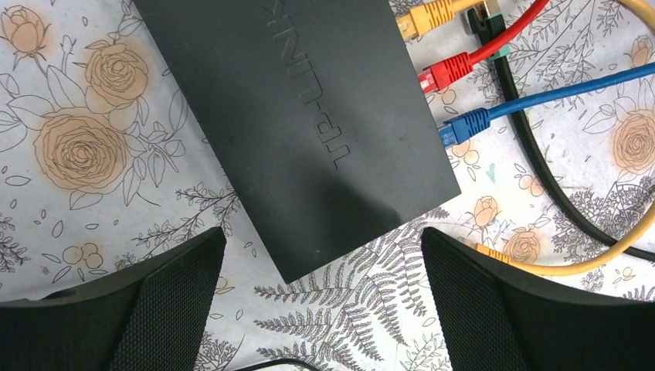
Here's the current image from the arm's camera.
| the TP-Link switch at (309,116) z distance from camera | 14.9 cm |
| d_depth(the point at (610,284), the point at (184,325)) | 12.4 cm |
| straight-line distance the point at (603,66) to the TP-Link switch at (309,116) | 19.1 cm |
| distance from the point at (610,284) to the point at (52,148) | 34.8 cm |
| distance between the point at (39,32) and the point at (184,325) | 14.6 cm |
